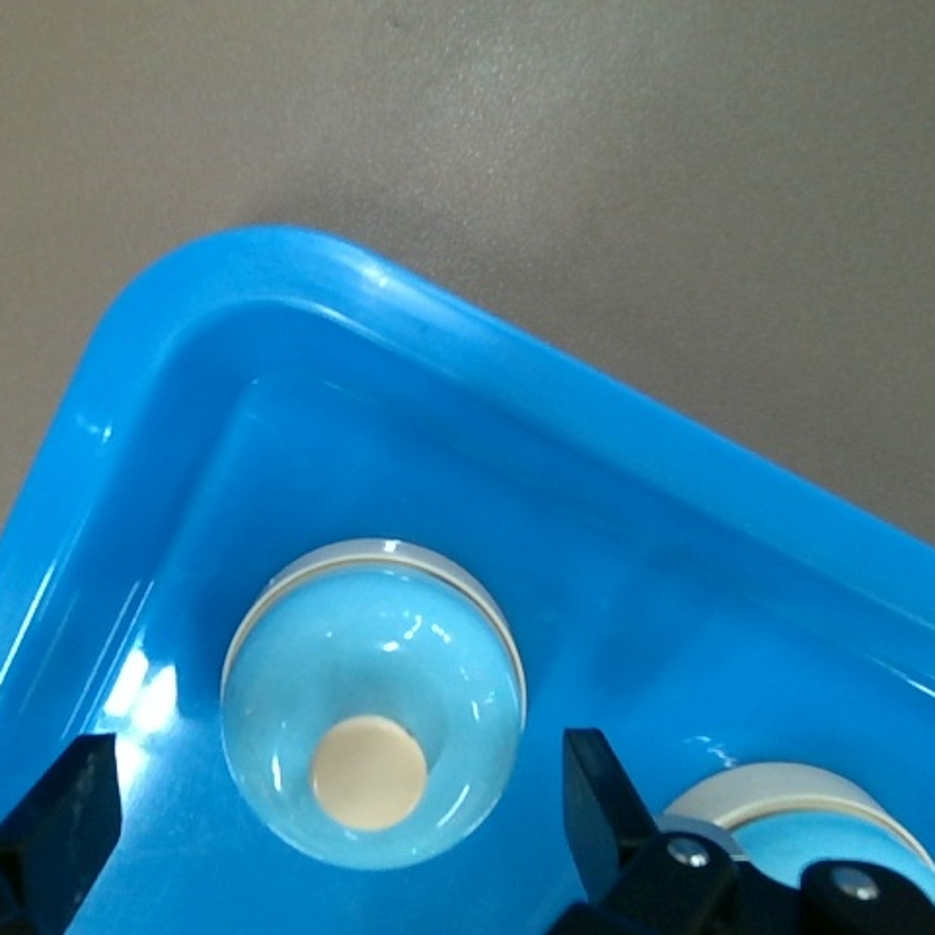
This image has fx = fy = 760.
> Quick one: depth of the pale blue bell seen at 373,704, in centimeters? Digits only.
14
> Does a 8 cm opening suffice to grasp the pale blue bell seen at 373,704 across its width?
Yes.
